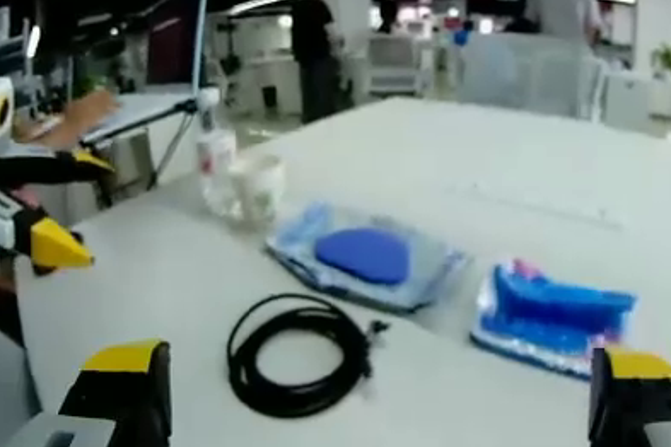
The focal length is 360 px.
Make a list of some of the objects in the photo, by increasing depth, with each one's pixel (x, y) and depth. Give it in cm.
- coiled black cable: [260, 394]; 22.0 cm
- blue plastic package: [528, 316]; 26.8 cm
- blue plastic package: [434, 265]; 34.5 cm
- clear plastic bottle: [215, 145]; 45.0 cm

